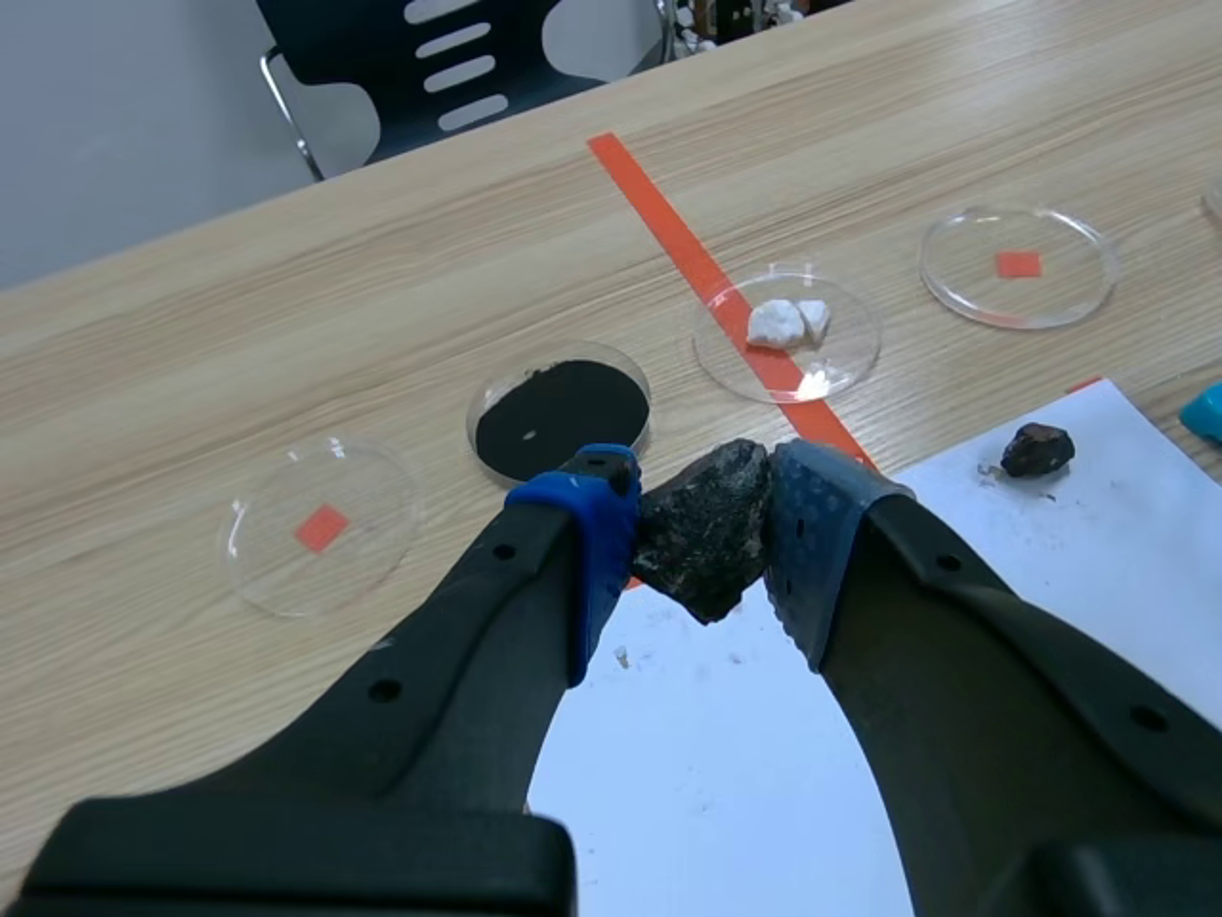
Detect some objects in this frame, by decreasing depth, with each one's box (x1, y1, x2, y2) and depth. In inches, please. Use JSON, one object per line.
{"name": "black chair", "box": [258, 0, 600, 181], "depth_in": 39.7}
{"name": "clear petri dish", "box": [920, 206, 1121, 331], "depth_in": 14.9}
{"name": "clear petri dish", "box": [693, 266, 880, 403], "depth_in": 14.2}
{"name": "white stone", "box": [747, 300, 806, 350], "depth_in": 14.2}
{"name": "white stone", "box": [796, 300, 831, 346], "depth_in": 14.2}
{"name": "black powder", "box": [475, 359, 649, 481], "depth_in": 14.1}
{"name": "clear petri dish", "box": [221, 436, 420, 617], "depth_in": 13.4}
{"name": "white paper sheet", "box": [531, 382, 1222, 917], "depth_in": 10.1}
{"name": "blue object", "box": [506, 445, 642, 686], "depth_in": 4.7}
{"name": "blue object", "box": [766, 439, 913, 671], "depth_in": 4.4}

